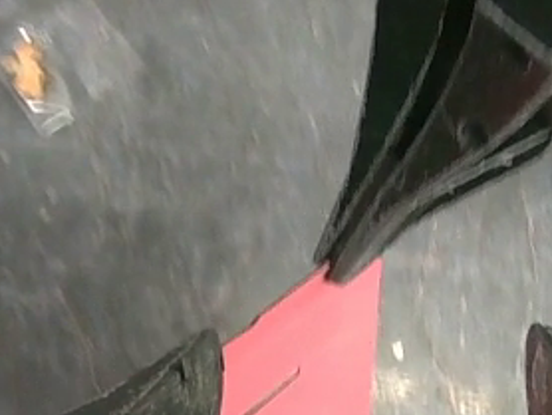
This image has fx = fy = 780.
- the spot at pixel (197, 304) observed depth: 16 inches
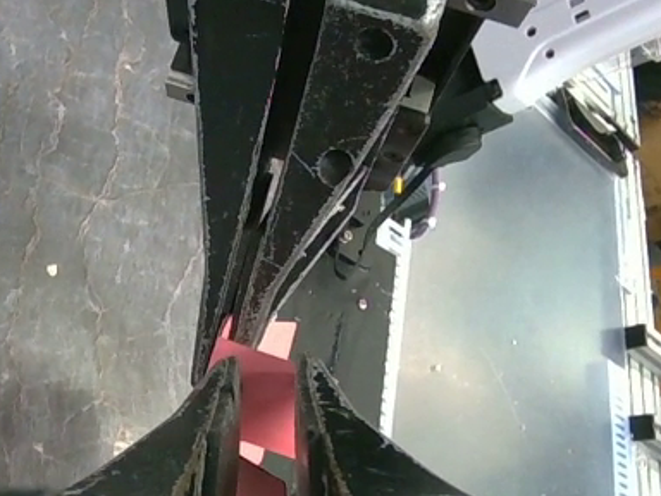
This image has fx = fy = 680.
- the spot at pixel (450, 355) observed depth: 23 inches
